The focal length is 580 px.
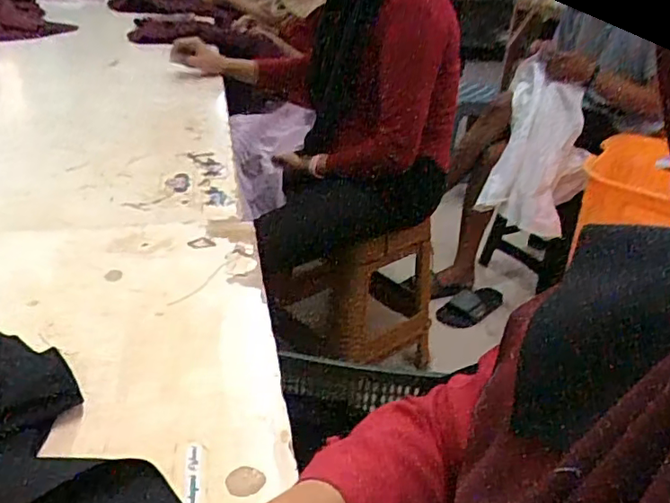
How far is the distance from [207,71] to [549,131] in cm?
89.1

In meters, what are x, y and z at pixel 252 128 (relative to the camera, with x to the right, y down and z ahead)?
(-0.203, -0.302, 1.432)

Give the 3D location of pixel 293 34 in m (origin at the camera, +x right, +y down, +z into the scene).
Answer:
(-0.115, -0.596, 1.597)

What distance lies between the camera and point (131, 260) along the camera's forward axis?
628 millimetres

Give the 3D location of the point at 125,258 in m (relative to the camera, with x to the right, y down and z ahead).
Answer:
(-0.228, 0.007, 0.630)

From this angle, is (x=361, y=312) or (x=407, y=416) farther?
(x=361, y=312)

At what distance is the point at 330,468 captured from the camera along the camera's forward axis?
0.372 meters

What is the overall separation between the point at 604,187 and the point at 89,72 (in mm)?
1189

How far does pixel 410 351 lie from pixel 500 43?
159.3 cm

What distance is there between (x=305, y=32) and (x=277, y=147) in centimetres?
37.8

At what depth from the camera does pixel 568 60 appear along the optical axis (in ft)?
4.911

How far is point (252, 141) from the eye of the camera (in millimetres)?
1397

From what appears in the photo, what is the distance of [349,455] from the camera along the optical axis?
376 millimetres

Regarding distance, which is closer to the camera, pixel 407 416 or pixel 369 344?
pixel 407 416

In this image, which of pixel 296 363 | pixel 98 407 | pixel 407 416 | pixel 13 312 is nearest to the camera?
pixel 407 416

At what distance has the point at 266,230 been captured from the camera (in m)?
1.293

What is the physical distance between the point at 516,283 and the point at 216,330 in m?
1.672

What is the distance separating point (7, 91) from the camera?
3.991 ft

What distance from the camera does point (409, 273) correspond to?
1.681 metres

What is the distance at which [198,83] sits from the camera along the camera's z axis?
129.7cm

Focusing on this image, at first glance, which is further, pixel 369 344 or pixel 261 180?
pixel 369 344

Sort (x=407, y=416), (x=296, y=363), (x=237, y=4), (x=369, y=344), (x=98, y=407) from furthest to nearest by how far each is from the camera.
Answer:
(x=237, y=4) → (x=369, y=344) → (x=296, y=363) → (x=98, y=407) → (x=407, y=416)

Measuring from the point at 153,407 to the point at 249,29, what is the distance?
1.473m
